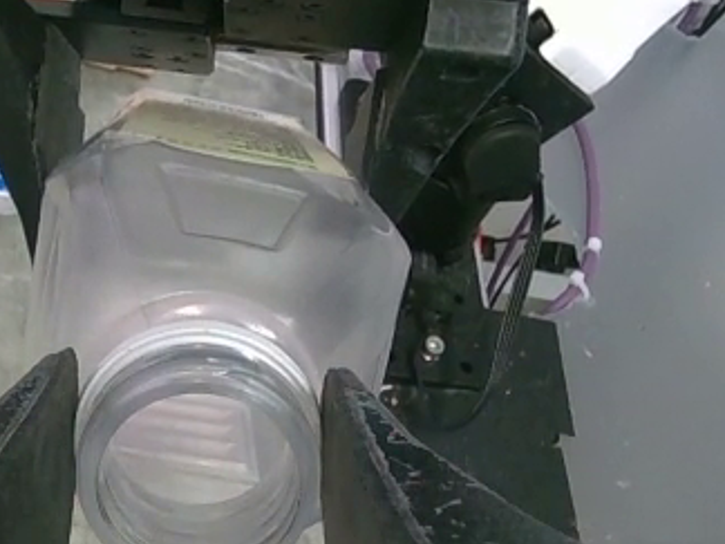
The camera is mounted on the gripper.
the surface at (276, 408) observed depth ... 5.6 inches
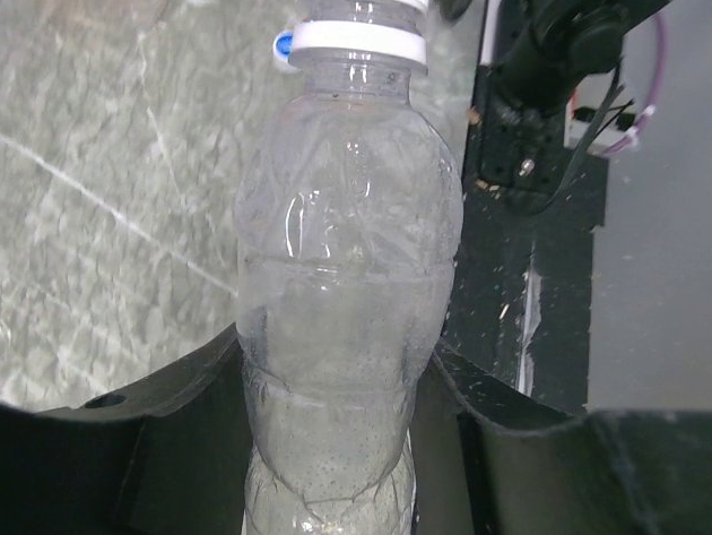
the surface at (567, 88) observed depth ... 13.8 inches
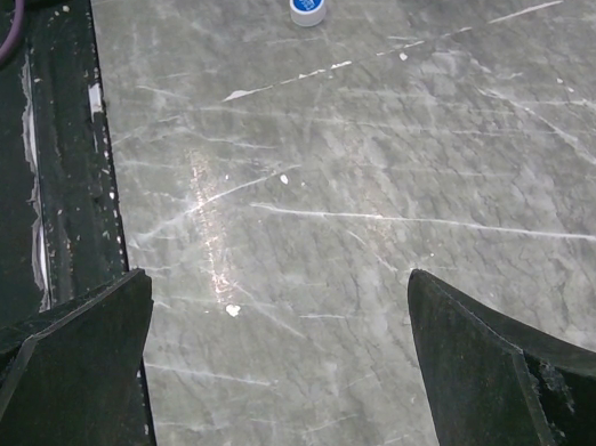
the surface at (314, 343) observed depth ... 12.3 inches
